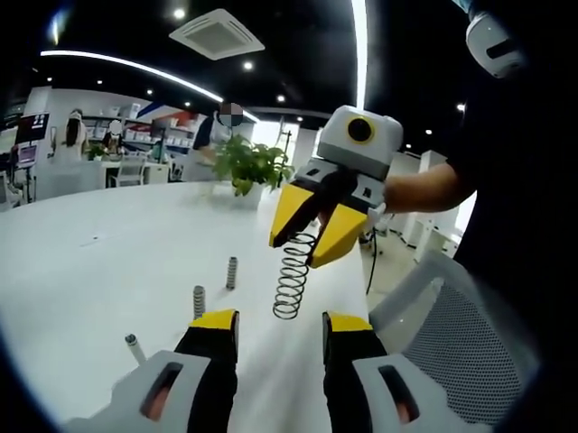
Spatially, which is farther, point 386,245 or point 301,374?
point 386,245

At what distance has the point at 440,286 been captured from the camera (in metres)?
0.21

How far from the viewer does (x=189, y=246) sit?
15.57 inches

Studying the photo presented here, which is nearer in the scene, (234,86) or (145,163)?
(145,163)

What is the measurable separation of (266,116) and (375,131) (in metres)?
5.76

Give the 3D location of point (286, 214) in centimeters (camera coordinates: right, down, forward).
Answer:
(0.0, -0.5, 10.2)

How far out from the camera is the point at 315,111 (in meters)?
4.30

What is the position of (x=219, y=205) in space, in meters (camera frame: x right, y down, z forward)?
(-0.296, -0.084, 0.809)

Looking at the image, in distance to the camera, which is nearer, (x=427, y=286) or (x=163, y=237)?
(x=427, y=286)

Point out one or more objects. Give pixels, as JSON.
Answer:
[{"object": "bare pin", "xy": [134, 343]}]

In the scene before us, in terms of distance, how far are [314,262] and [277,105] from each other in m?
5.32

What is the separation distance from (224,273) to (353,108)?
1.079 ft

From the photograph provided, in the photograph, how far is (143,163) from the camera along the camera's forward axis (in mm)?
2128

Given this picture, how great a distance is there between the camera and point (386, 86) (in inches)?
89.87

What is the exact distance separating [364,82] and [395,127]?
8.109ft

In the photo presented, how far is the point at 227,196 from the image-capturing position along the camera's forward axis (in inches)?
40.41

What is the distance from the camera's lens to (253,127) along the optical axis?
5012mm

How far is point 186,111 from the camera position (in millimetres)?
4029
